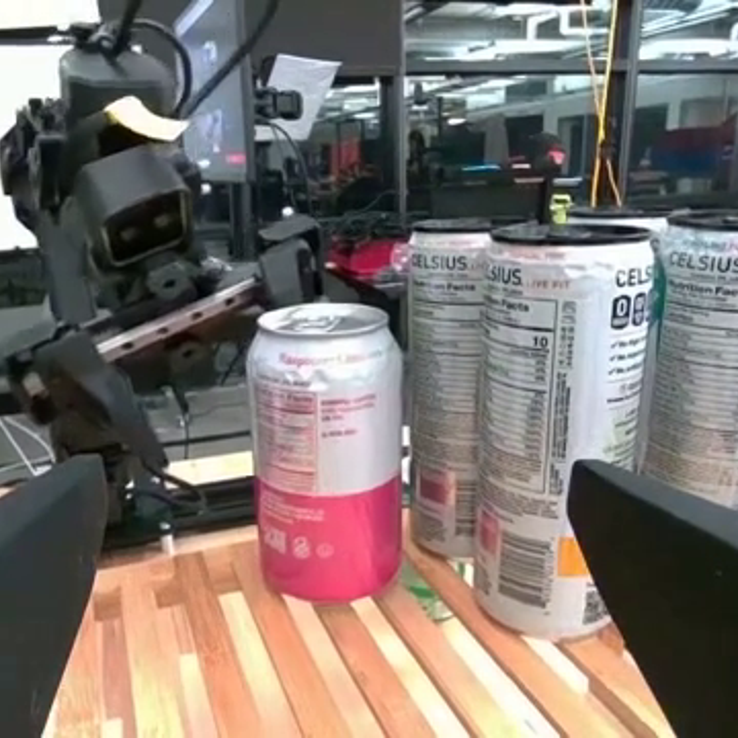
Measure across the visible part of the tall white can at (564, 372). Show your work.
Real span ~ 15.6 cm
Edge pixels: (552, 638), (571, 226)
Apparent span = sqrt((571 - 552)**2 + (638 - 226)**2) = 412 px
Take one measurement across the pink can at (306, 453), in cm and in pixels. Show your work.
Real span ~ 6.2 cm
Edge pixels: (255, 453), (400, 453)
Apparent span = 400 - 255 = 145 px
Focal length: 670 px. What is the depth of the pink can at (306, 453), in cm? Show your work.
Depth = focal length * real span / apparent span = 670 * 6.2 / 145 = 28.6 cm
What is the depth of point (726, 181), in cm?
401.0
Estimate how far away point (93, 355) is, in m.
0.32
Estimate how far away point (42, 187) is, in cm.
42.8
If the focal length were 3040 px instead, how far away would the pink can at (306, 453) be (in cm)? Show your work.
Depth = focal length * real span / apparent span = 3040 * 6.2 / 145 = 130.0 cm
